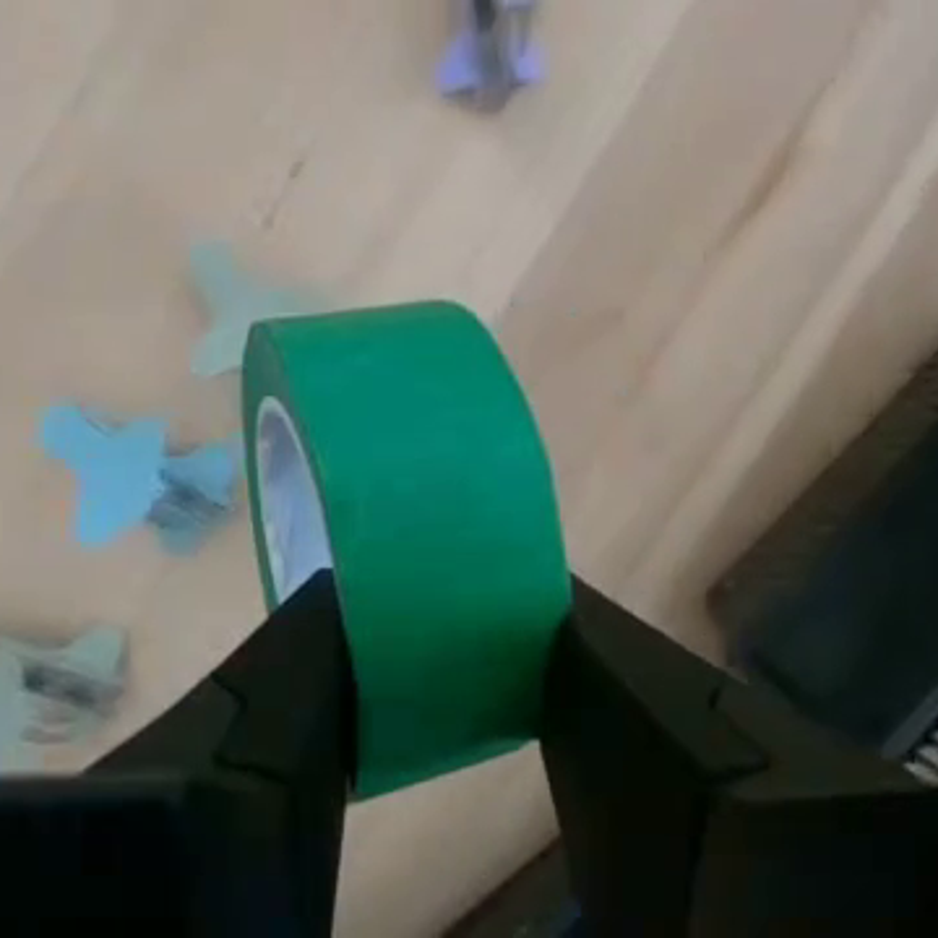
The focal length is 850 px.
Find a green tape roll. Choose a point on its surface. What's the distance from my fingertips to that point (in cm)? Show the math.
Where the fingertips would meet: at (449, 612), depth ≈ 10.9 cm
Green tape roll: at (399, 472), depth ≈ 8.7 cm
Ahead = object depth − fingertip depth = 8.7 − 10.9 = -2.2 cm
Right of the fingertips ≈ -0.7 cm
Down from the fingertips ≈ -1.8 cm
Total distance = √(ahead² + right² + down²) = √((-2.2)² + (-0.7)² + (-1.8)²) = 2.9 cm
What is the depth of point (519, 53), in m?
0.24
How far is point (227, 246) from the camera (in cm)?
24.9
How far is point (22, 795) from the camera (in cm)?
3.5
